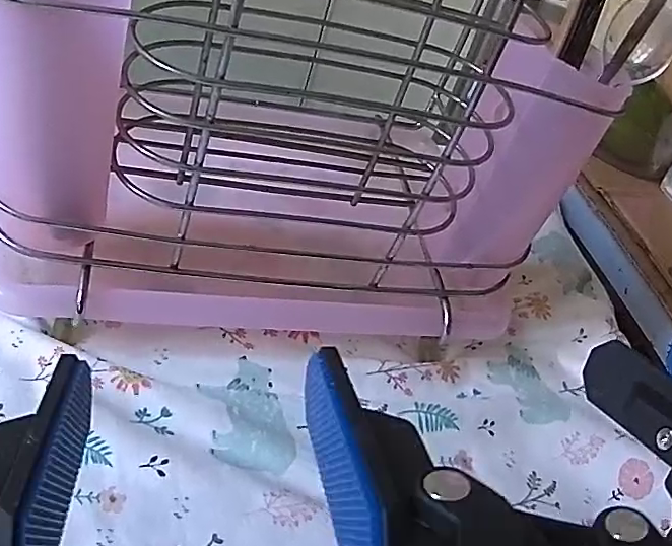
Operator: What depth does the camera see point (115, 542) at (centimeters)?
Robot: Approximately 21 centimeters.
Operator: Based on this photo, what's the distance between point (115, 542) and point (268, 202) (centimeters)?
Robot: Approximately 19 centimeters.
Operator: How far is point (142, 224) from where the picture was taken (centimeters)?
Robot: Approximately 28 centimeters.
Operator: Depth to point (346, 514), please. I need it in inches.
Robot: Approximately 3 inches.
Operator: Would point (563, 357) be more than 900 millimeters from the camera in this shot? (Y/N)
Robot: N.
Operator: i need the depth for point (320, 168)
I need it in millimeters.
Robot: Approximately 366 millimeters.
